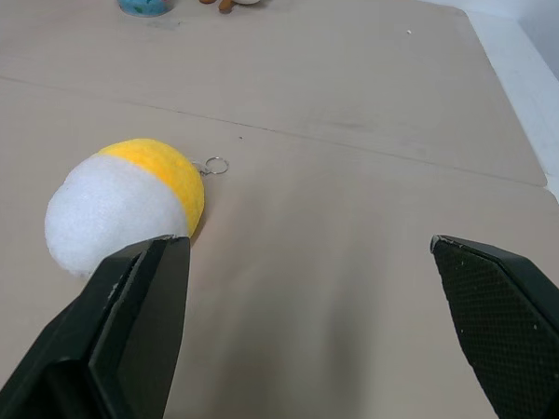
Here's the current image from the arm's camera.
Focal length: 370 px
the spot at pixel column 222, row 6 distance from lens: 41.9 centimetres
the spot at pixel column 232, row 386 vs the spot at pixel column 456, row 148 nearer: The spot at pixel column 232, row 386
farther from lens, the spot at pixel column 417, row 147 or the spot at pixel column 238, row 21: The spot at pixel column 238, row 21
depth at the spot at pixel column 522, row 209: 27.7 centimetres
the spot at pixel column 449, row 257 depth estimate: 9.6 centimetres
